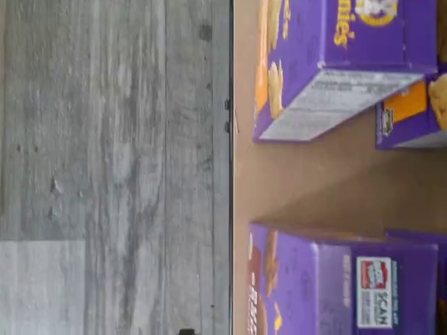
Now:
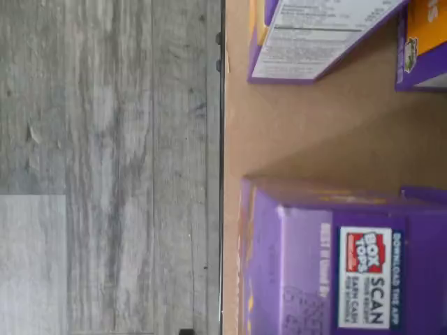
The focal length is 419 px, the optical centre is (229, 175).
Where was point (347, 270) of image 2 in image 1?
[362, 287]
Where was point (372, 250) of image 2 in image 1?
[378, 273]
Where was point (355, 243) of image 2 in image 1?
[367, 268]
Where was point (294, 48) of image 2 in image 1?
[300, 120]
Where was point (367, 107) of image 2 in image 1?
[353, 162]
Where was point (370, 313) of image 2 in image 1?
[378, 317]
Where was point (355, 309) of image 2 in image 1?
[368, 314]
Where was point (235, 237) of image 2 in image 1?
[244, 275]
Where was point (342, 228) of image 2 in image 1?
[358, 258]
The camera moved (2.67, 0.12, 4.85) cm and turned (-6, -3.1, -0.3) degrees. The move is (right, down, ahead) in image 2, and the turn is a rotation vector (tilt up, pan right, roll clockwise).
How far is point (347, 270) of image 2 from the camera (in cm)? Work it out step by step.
In image 1: (362, 287)
Lens distortion: small
Without the rotation = (362, 287) rotated by (6, 3.1, 0.3) degrees = (384, 243)
Parallax in x = 384 - 347 = 37 px
Pixels from centre = 384 - 229 = 155 px
Depth = (focal length * move right - pixels from centre * move ahead) / parallax = (419 * 2.67 - 155 * 4.85) / 37 = (1118.73 - 751.75) / 37 = 366.98 / 37 = 9.9 cm
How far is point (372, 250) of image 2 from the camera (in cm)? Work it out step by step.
In image 1: (378, 273)
Lens distortion: small
Without the rotation = (378, 273) rotated by (6, 3.1, 0.3) degrees = (401, 230)
Parallax in x = 401 - 372 = 29 px
Pixels from centre = 401 - 229 = 172 px
Depth = (focal length * move right - pixels from centre * move ahead) / parallax = (419 * 2.67 - 172 * 4.85) / 29 = (1118.73 - 834.2) / 29 = 284.53 / 29 = 9.8 cm
